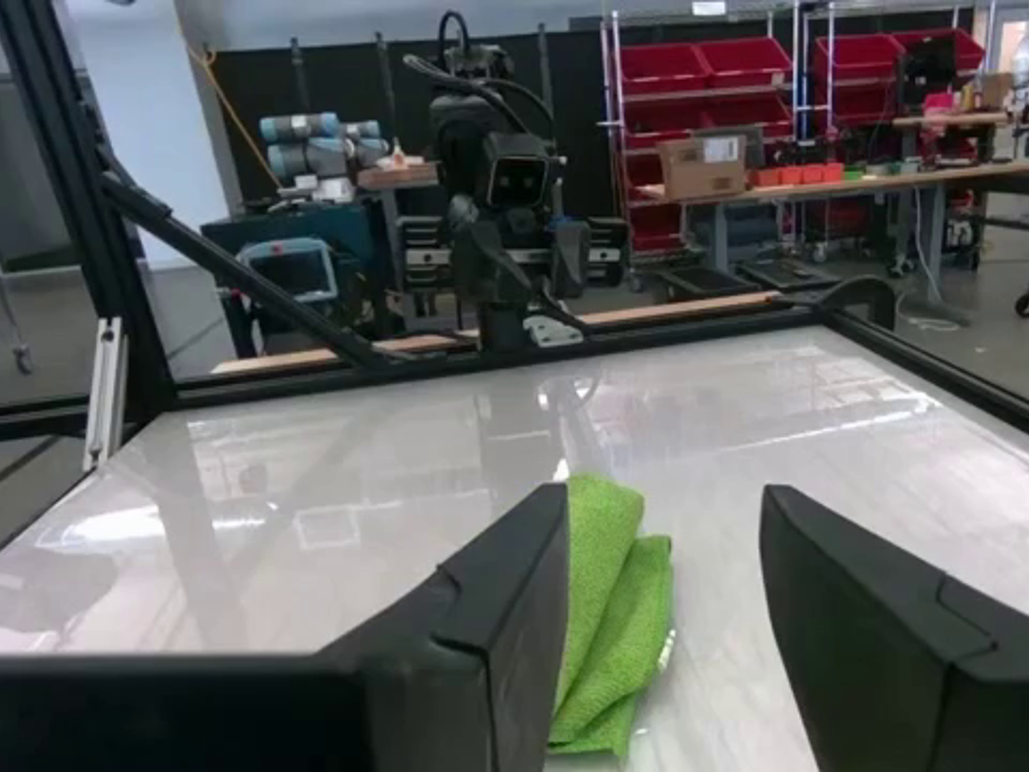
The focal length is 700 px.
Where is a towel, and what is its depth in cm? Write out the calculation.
Pixel: (592, 721)
Edges: (595, 638), (657, 661)
Size in the image = sqrt((657 - 595)**2 + (661 - 638)**2) = 66 px
Actual size ~ 3.1 cm
Distance from the camera = focal length * actual size / size in the image = 700 * 3.1 / 66 = 32.9 cm
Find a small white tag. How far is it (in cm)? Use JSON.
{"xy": [721, 146], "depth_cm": 266.9}
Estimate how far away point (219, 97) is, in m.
3.392
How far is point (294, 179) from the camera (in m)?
2.445
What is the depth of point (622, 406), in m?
0.620
